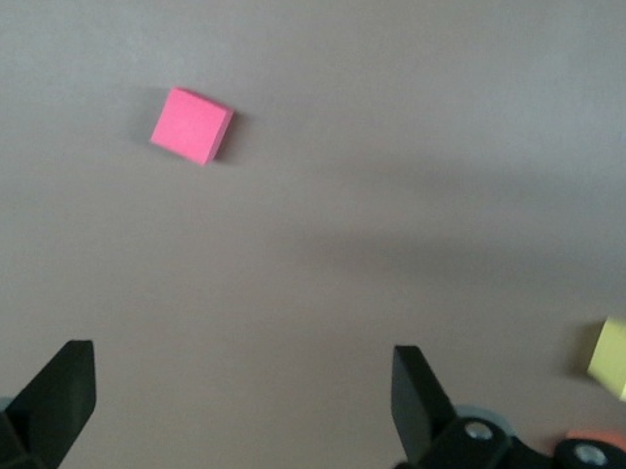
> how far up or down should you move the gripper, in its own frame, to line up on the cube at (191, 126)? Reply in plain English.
The TCP, moving up or down in the end effector's frame to center on the cube at (191, 126), needs to go 86 mm up.
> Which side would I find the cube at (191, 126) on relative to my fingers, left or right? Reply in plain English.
To reach the cube at (191, 126), the hand has to go left.
